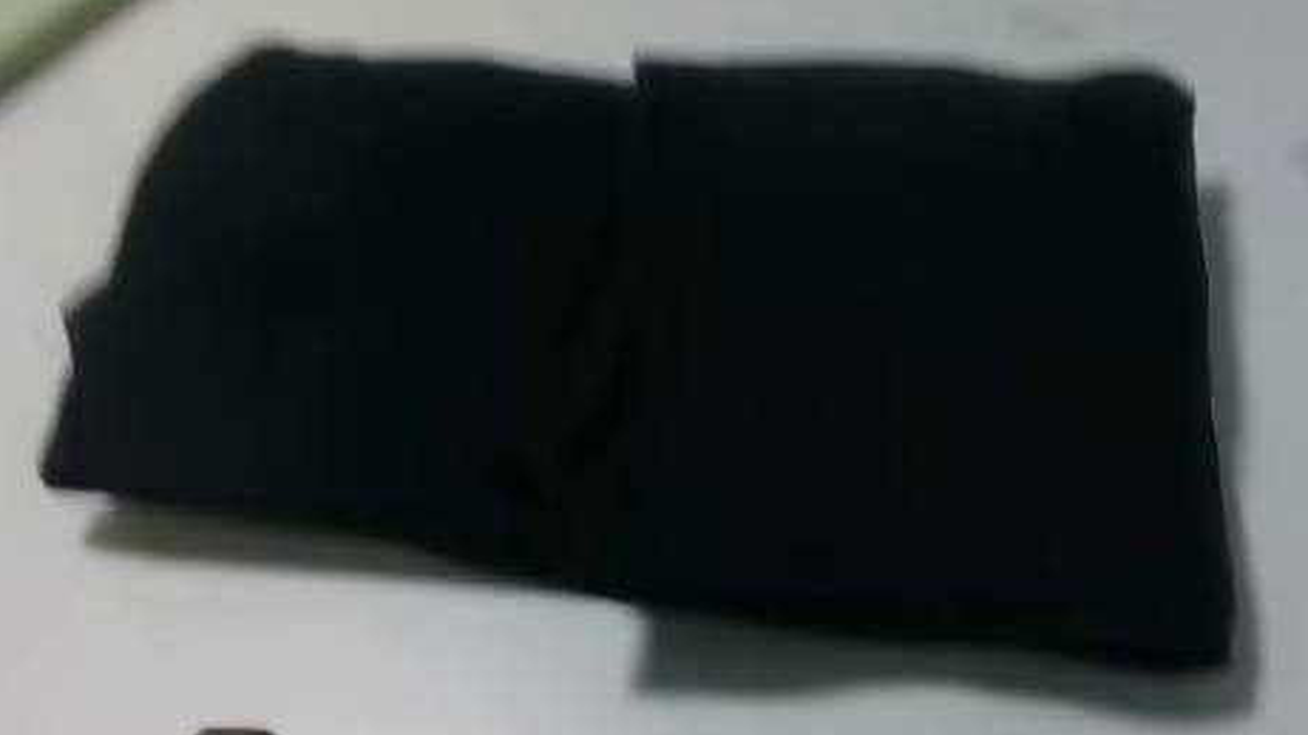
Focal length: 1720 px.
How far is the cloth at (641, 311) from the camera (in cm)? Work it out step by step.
Real size ≈ 31.6 cm
Edge pixels: (118, 250), (1208, 378)
Apparent size = sqrt((1208 - 118)^2 + (378 - 250)^2) = 1097 px
Distance = focal length * real size / apparent size = 1720 * 31.6 / 1097 = 49.5 cm
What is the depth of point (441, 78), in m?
0.56
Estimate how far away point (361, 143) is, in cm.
53.8
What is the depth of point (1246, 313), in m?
0.54
